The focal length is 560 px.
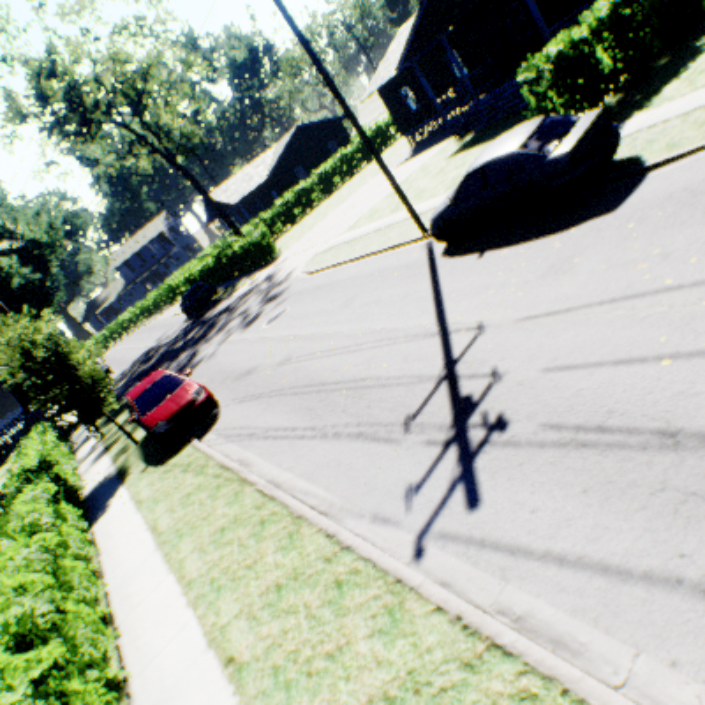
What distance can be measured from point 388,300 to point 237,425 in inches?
193

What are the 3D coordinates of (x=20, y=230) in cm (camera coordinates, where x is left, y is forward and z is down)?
(3439, 6070, -1249)

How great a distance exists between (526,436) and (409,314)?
632 cm

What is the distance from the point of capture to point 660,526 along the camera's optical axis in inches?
176

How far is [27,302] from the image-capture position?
5673 cm

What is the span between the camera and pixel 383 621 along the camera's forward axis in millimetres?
5345

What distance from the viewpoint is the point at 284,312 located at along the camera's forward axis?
2152 centimetres

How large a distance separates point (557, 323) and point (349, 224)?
2256 cm

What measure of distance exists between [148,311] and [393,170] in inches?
1843

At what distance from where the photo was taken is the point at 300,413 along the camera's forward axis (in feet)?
38.7

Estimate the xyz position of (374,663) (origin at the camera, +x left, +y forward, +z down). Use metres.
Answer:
(-0.21, 4.98, 2.86)

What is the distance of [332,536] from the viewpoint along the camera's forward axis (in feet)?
23.3

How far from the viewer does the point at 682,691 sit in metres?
3.40

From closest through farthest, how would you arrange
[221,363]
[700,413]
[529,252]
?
[700,413] < [529,252] < [221,363]

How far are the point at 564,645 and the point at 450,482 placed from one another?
106 inches

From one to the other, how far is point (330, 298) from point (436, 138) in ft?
73.6

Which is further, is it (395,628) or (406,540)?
(406,540)

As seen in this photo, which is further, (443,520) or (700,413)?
(443,520)

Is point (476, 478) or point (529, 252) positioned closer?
point (476, 478)

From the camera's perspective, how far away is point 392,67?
37.7 meters

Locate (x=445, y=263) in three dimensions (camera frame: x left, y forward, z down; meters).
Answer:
(-2.29, 13.97, -2.15)

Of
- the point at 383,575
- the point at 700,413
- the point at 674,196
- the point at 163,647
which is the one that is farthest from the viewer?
the point at 674,196

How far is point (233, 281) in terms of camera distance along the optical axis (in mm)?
43270
